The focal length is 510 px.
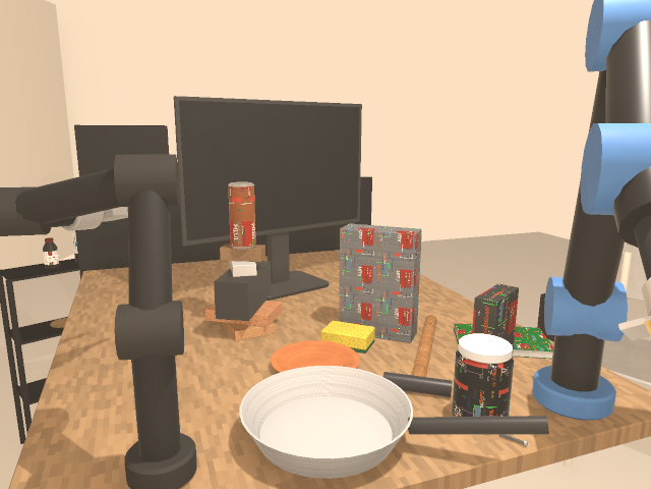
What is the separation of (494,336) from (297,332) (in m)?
0.450

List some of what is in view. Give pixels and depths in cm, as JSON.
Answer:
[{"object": "jar", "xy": [482, 376], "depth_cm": 70.0}, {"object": "sponge", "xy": [350, 335], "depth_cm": 98.0}, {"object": "pan", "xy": [347, 420], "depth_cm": 74.5}, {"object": "box", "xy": [242, 254], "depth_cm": 105.9}]

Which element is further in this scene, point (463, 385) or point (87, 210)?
point (463, 385)

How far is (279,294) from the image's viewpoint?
1289 mm

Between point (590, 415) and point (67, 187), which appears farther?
point (590, 415)

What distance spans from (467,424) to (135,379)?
0.411m

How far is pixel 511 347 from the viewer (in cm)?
71.4

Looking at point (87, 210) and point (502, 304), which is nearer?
point (87, 210)

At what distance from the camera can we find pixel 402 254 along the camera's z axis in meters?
0.990

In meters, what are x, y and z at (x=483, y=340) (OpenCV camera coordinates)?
(0.230, 0.140, 0.738)

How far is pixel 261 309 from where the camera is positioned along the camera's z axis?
108.0 centimetres

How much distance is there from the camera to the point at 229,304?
1010 mm

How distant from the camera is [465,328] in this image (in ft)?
3.478

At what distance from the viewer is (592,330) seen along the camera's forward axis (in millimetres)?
737

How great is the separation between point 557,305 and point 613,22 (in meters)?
0.381

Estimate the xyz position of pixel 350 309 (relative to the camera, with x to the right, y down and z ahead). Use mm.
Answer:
(52, 134, 1056)

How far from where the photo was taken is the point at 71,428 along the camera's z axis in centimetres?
72.9

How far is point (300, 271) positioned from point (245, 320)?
0.500 meters
